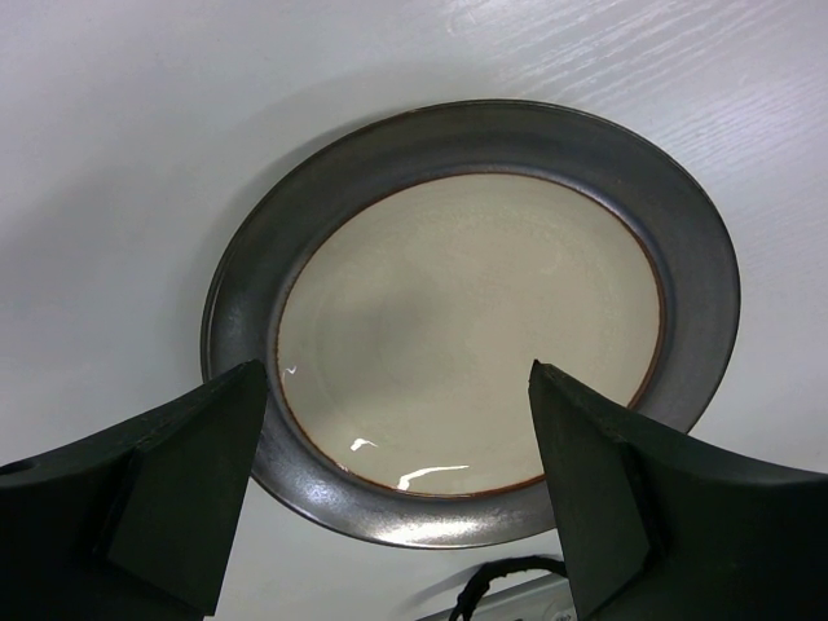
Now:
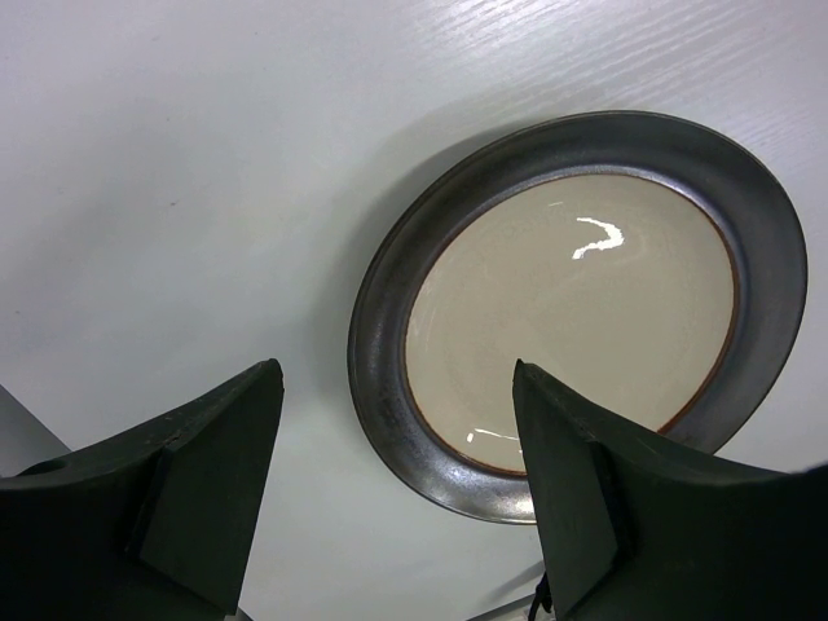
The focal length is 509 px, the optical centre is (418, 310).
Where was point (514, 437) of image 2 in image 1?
[421, 454]
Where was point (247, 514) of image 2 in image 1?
on the gripper
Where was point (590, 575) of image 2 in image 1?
on the gripper
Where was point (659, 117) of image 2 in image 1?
[560, 115]
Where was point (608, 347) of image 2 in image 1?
[524, 360]
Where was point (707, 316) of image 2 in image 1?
[632, 332]
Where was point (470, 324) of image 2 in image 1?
[367, 332]
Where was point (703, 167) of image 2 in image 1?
[618, 173]
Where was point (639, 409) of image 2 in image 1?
hidden
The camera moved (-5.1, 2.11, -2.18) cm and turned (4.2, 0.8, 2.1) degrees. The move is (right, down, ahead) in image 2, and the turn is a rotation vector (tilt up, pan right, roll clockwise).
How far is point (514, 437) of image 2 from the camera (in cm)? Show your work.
Match in image 1: (421, 454)
Lens distortion: small
Corrected for the turn = (421, 454) rotated by (-4.2, -0.8, -2.1) degrees = (420, 495)
Disparity in x = 420 - 514 = -94 px
Pixels from centre = 420 - 418 = 2 px
Depth = (focal length * move right - pixels from centre * move ahead) / disparity = (509 * (-5.1) - 2 * (-2.18)) / (-94) = (-2595.9 - (-4.36)) / (-94) = -2591.54 / (-94) = 27.6 cm
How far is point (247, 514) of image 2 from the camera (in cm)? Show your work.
Match in image 1: it moves with the camera, so can't triangulate
Estimated depth ~ 12.0 cm
